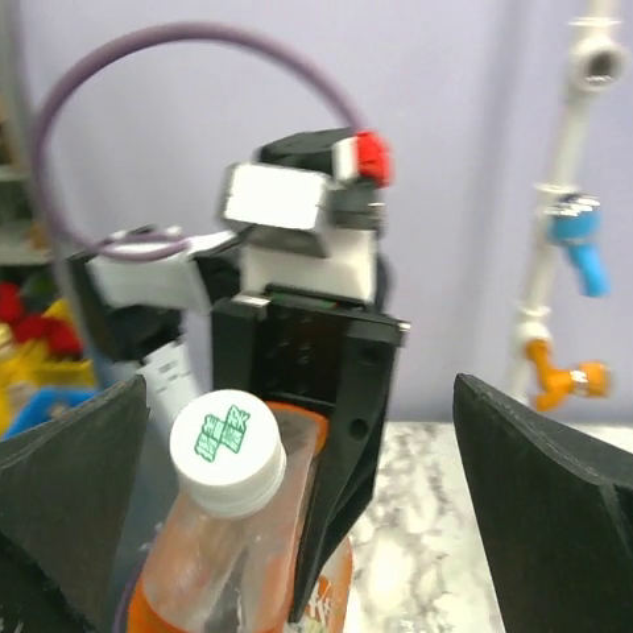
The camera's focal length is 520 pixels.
### Work out how far left or right the white cap at <226, 447> is from the claw. Measure in m.
0.018 left

